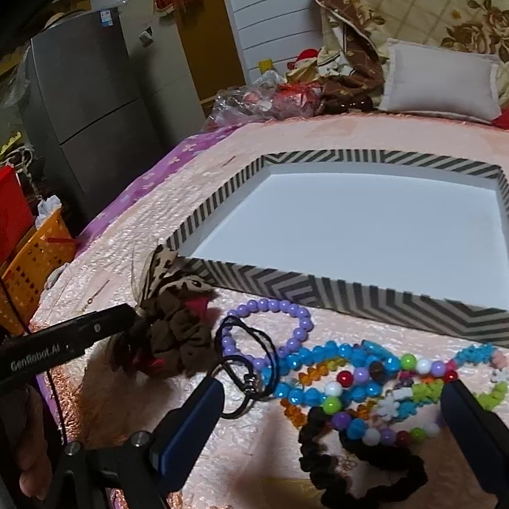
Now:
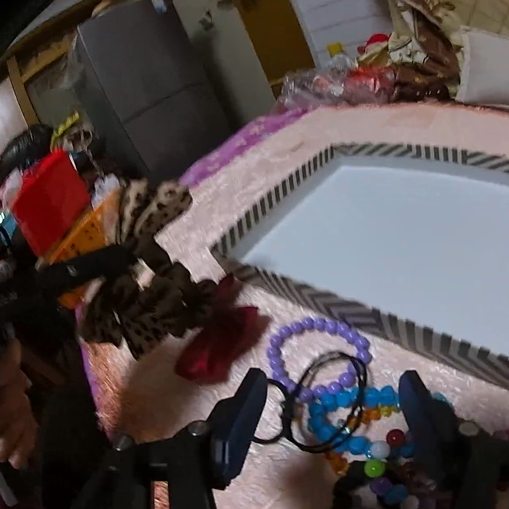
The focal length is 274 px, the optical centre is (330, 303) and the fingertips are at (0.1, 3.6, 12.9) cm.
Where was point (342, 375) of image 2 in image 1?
[289, 340]
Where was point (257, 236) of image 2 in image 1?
[199, 239]
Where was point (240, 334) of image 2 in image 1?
[191, 325]
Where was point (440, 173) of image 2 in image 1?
[363, 173]
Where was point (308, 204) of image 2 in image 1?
[243, 208]
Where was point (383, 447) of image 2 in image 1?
[336, 386]
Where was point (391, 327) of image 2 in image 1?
[326, 292]
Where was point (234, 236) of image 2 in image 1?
[178, 239]
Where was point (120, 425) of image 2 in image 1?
[82, 432]
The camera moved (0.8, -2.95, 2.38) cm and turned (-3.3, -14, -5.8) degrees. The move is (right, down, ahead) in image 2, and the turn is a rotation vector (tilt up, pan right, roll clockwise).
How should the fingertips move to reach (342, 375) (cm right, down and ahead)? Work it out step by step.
In image 1: (289, 340)
Lens distortion: small
Without the rotation = (289, 340) rotated by (3.3, 14, 5.8) degrees = (354, 323)
Disparity in y = 323 - 375 = -52 px
Pixels from centre = 323 - 303 = 20 px
Depth = (focal length × move down - pixels from centre × move ahead) / disparity = (274 × (-2.95) - 20 × 2.38) / (-52) = (-808.3 - 47.6) / (-52) = -855.9 / (-52) = 16.5 cm
Right of the camera = (x - centre x) × depth / focal length = (342 - 330) × 16.5 / 274 = 0.7 cm
Down from the camera = (y - centre y) × depth / focal length = (375 - 303) × 16.5 / 274 = 4.3 cm
Offset = (right, down, depth) - fingertips = (0.7, 4.3, 16.5) - (0.1, 3.6, 12.9) = (0.6, 0.7, 3.6) cm
Is that point where the fingertips would close? no
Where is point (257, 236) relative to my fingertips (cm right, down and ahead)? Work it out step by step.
In image 1: (199, 239)
Lens distortion: too large to triangulate
Depth by eye ≈ 28.5 cm
Right of the camera ≈ -7.9 cm
Down from the camera ≈ -7.3 cm
Offset = (right, down, depth) - fingertips = (-7.9, -7.3, 28.5) - (0.1, 3.6, 12.9) = (-8.0, -10.9, 15.6) cm
Is that point where the fingertips would close? no
